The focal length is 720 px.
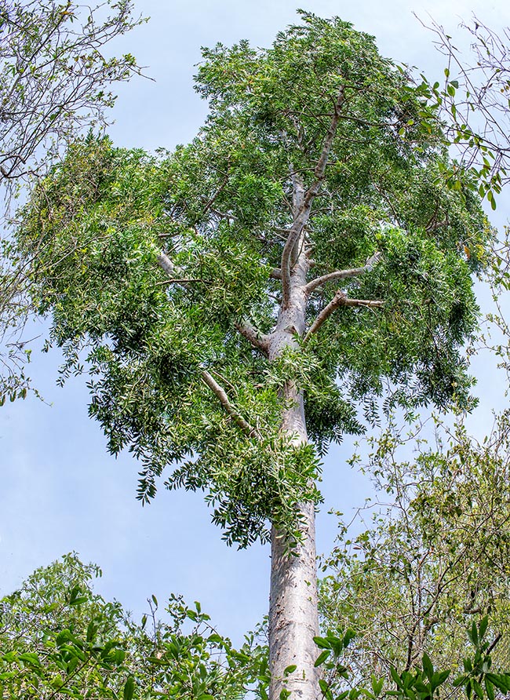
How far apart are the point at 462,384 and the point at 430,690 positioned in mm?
8986

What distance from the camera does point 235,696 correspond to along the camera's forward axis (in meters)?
5.24

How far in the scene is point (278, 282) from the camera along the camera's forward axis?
13.3 metres

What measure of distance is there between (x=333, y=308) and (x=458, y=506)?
4114 millimetres

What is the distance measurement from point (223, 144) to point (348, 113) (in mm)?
2239

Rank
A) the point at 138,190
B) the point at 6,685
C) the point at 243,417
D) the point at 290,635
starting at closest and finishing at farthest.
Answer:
the point at 6,685 → the point at 290,635 → the point at 243,417 → the point at 138,190

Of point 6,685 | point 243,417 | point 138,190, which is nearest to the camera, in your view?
point 6,685

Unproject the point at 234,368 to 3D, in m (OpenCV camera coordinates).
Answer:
(-0.28, 0.25, 9.59)

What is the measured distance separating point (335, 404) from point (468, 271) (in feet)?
10.0

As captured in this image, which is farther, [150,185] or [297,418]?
[150,185]

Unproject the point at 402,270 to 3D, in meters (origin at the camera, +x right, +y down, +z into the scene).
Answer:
(2.04, -1.10, 9.87)

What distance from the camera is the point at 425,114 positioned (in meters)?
4.77

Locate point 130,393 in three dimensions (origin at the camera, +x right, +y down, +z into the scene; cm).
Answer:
(-142, 50, 820)

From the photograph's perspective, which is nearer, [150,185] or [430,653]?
[430,653]

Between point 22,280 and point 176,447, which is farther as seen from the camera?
point 176,447

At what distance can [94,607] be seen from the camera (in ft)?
29.2

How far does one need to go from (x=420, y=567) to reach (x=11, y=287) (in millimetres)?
4548

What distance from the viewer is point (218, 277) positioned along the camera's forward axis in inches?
372

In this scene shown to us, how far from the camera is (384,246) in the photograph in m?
10.1

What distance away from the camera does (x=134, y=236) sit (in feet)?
29.3

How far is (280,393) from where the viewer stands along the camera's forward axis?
936 cm

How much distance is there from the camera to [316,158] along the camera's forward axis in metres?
12.9

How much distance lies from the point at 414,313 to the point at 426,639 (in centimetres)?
491
